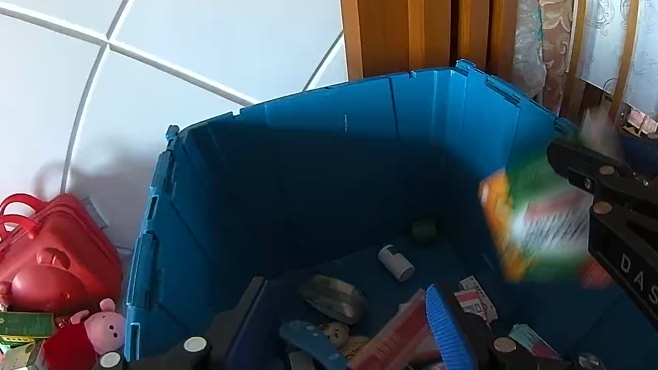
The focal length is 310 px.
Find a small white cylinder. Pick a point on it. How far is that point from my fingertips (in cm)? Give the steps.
Where the fingertips would meet: pixel (345, 285), depth: about 13.1 cm
Small white cylinder: pixel (395, 261), depth: about 48.2 cm
Forward = object depth - fingertip depth = 48.2 - 13.1 = 35.1 cm
Right of the fingertips: about 7.8 cm
Down from the fingertips: about 5.4 cm
Total distance = sqrt(forward^2 + right^2 + down^2) = sqrt(35.1^2 + 7.8^2 + 5.4^2) = 36.4 cm
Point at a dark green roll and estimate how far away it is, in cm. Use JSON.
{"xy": [423, 229], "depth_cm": 51.5}
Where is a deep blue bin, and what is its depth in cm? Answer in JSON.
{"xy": [297, 178], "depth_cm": 41.4}
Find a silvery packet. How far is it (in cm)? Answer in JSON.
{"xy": [333, 297], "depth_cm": 41.3}
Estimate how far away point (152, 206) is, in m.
0.210
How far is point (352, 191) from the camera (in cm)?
45.5
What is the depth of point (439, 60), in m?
0.578
